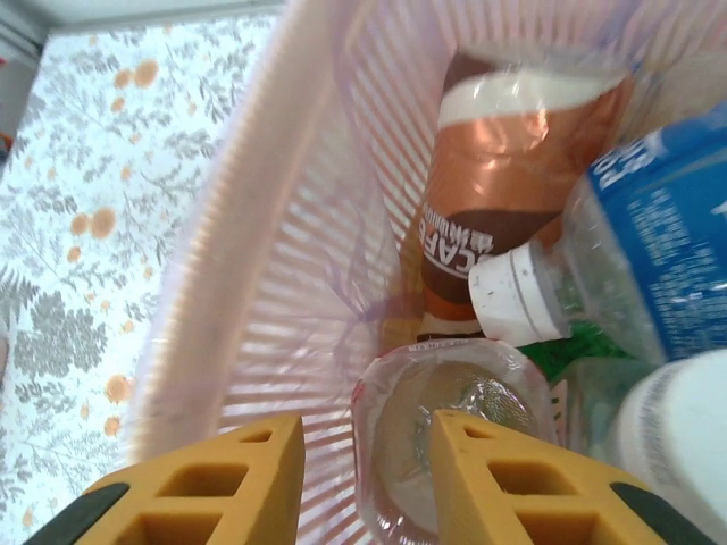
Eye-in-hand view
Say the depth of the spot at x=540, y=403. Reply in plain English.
The distance from the camera to the spot at x=540, y=403 is 0.122 metres.
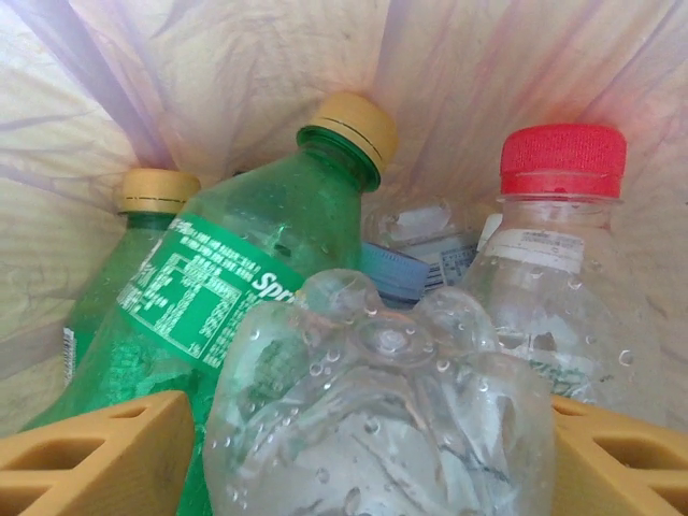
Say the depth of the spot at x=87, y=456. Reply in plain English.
The distance from the camera to the spot at x=87, y=456 is 0.072 metres.
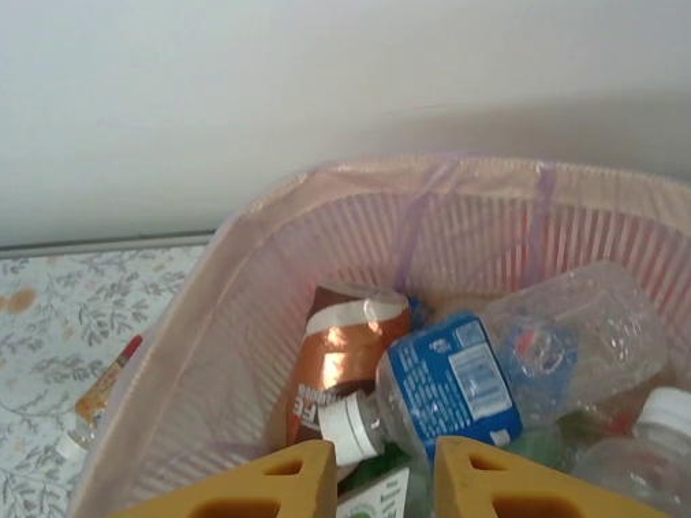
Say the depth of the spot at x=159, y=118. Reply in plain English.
The distance from the camera to the spot at x=159, y=118 is 0.605 metres.
